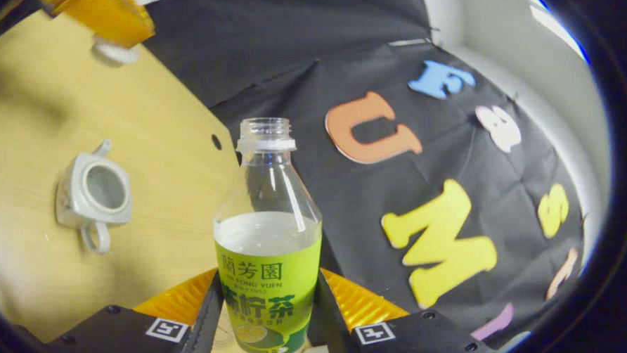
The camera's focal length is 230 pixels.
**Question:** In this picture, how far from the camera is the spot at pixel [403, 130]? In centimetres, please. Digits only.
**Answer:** 79

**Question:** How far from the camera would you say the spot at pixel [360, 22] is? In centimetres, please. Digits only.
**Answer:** 88

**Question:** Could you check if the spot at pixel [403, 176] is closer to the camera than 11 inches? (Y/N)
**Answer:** N

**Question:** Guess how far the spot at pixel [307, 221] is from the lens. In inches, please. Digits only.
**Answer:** 4

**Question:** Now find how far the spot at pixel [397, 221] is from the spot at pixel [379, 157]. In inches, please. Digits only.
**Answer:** 10

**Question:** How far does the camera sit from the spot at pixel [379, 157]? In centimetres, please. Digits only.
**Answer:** 74

